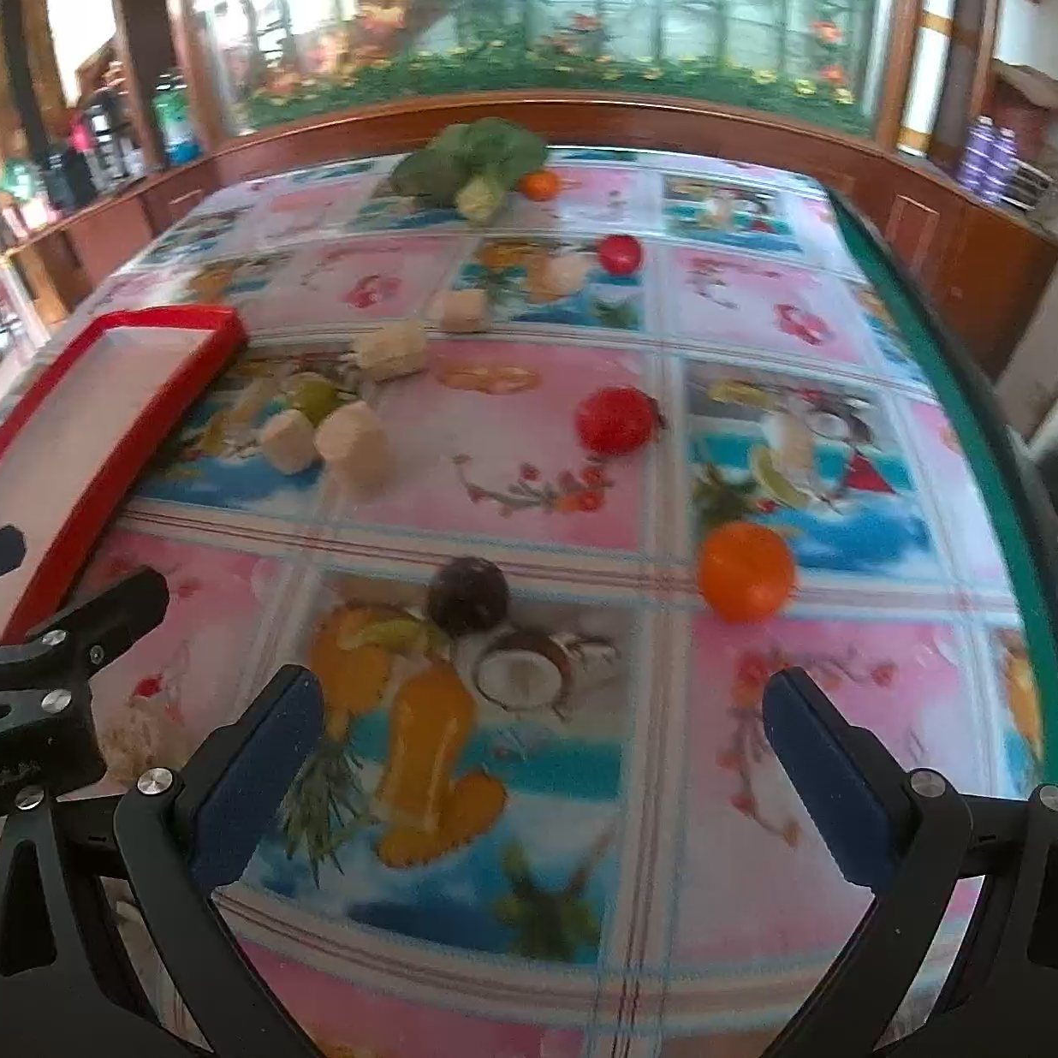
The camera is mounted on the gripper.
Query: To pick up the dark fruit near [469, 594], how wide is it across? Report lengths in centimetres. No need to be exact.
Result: That'd be about 3 centimetres.
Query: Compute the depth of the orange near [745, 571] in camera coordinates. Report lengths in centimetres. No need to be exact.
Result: Somewhere near 16 centimetres.
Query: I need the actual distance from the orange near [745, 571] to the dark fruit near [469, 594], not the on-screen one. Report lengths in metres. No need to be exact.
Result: Close to 0.09 metres.
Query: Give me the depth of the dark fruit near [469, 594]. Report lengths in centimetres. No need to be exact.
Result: 17 centimetres or so.
